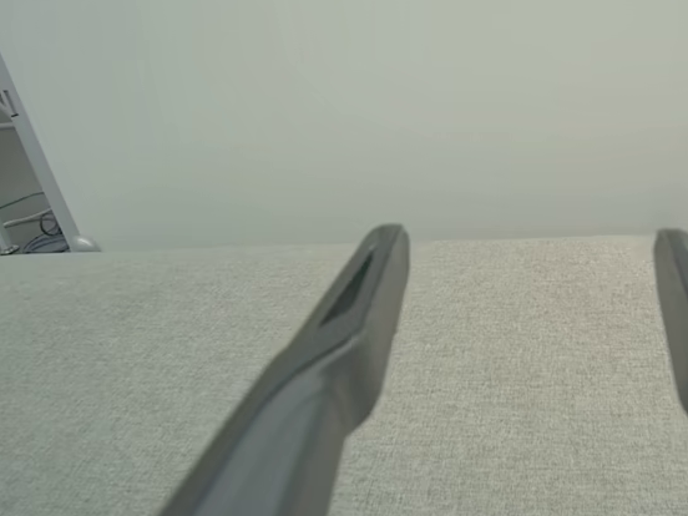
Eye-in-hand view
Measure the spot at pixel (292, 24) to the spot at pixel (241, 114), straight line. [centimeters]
I get 13.5 cm.
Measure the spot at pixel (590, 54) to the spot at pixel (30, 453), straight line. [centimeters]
I get 54.8 cm.
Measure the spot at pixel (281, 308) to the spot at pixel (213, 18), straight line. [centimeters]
I get 40.9 cm.
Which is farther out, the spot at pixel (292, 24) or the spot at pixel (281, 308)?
It's the spot at pixel (292, 24).
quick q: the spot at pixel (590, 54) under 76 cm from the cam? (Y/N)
Y
